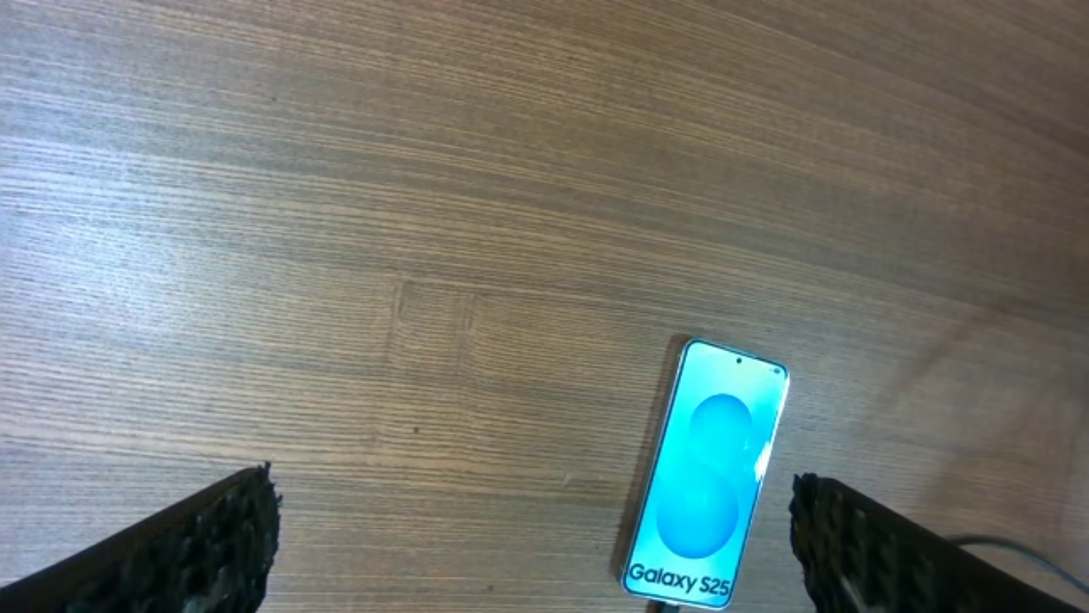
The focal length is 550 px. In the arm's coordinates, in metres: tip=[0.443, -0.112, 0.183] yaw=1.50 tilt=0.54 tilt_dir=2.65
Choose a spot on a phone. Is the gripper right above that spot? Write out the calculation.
Phone: pixel (727, 397)
Spot straight below the gripper: (452, 382)
Gap right in the picture ≈ 0.155 m
Gap up in the picture ≈ -0.010 m
Picture right, in the arm's axes = (cos(yaw), sin(yaw)) = (cos(1.50), sin(1.50)) = (0.071, 0.997)
Picture up, in the arm's axes = (-sin(yaw), cos(yaw)) = (-0.997, 0.071)
Move = gap right × picture right + gap up × picture up = 0.155 × (0.071, 0.997) + (-0.010) × (-0.997, 0.071) = (0.021, 0.154) m
Goal = tip + move = (0.443, -0.112) + (0.021, 0.154) = (0.464, 0.042) m
Distance to move = √(0.021² + 0.154²) = 0.155 m
Lined up (within 0.02 m)? 0.155 ≥ 0.02, so no
